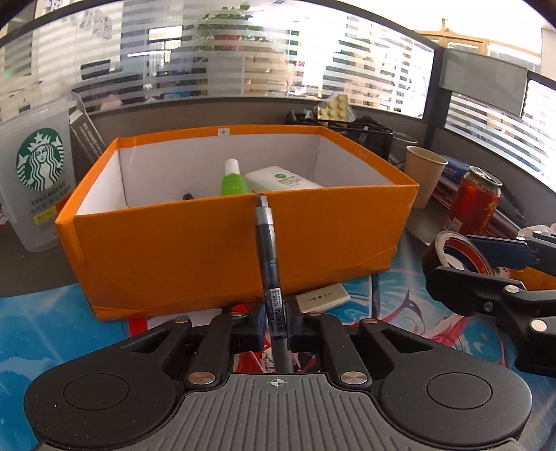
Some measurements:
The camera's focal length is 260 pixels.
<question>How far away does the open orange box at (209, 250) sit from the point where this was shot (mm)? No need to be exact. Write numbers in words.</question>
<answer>one hundred sixty-five millimetres</answer>
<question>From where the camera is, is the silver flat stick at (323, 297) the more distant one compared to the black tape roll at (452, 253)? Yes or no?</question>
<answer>yes</answer>
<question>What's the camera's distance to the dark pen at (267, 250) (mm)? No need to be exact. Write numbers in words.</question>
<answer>one hundred twenty-eight millimetres</answer>
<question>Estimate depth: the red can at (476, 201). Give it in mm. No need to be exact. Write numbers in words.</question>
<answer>two hundred sixty millimetres</answer>
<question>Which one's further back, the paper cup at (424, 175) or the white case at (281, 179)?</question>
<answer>the paper cup</answer>
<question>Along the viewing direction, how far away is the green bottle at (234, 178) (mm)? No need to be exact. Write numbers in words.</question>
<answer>two hundred sixty-six millimetres</answer>
